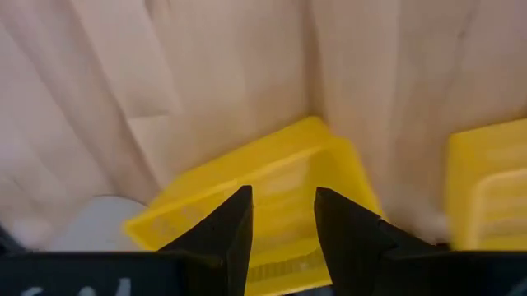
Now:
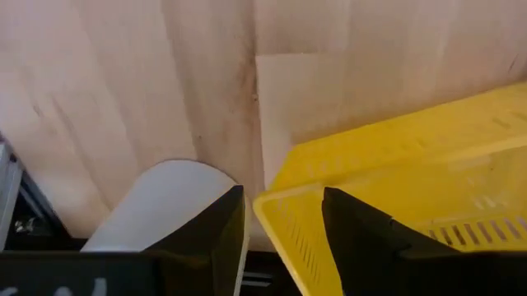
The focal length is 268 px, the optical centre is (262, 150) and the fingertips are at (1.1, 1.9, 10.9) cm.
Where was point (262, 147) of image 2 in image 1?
[155, 179]
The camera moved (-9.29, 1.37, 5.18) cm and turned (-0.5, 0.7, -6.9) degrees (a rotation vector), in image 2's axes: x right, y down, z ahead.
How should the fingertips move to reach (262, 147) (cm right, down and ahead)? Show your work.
Same point in image 1: (155, 179)
Lens distortion: small
Corrected for the turn = (155, 179) rotated by (0.5, -0.7, 6.9) degrees = (149, 163)
Disparity in x = 149 − 262 = -113 px
Pixels from centre = 149 − 262 = -113 px
Depth = (focal length × move right − pixels from centre × move ahead) ÷ disparity = (268 × (-9.29) − (-113) × 5.18) ÷ (-113) = (-2489.72 − (-585.34)) ÷ (-113) = -1904.38 ÷ (-113) = 16.9 cm
Right of the camera = (x − centre x) × depth ÷ focal length = (262 − 262) × 16.9 ÷ 268 = 0.0 cm
Down from the camera = (y − centre y) × depth ÷ focal length = (147 − 150) × 16.9 ÷ 268 = -0.2 cm
Offset = (right, down, depth) − fingertips = (0.0, -0.2, 16.9) − (1.1, 1.9, 10.9) = (-1.1, -2.1, 6.0) cm
Between the fingers? no
